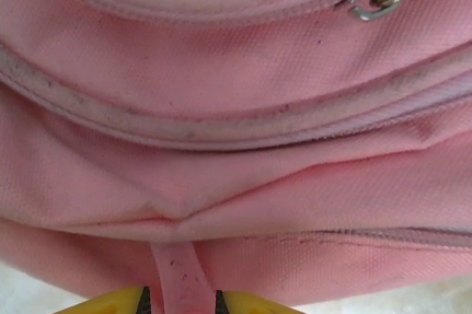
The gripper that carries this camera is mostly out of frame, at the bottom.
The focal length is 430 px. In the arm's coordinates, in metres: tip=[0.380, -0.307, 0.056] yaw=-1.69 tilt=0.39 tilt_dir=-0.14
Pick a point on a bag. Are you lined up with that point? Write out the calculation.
Bag: pixel (165, 106)
Going straight down, the gripper lands at: (183, 299)
Gap right in the image ≈ -0.003 m
Gap up in the image ≈ 0.044 m
Image right, in the arm's axes = (cos(yaw), sin(yaw)) = (cos(-1.69), sin(-1.69)) = (-0.119, -0.993)
Image up, in the arm's axes = (-sin(yaw), cos(yaw)) = (0.993, -0.119)
Move = gap right * image right + gap up * image up = -0.003 * (-0.119, -0.993) + 0.044 * (0.993, -0.119) = (0.044, -0.002) m
Goal = tip + move = (0.380, -0.307) + (0.044, -0.002) = (0.424, -0.309) m
Distance to move = sqrt(0.044^2 + (-0.002)^2) = 0.044 m
Lined up (within 0.02 m)? 0.044 >= 0.02, so no
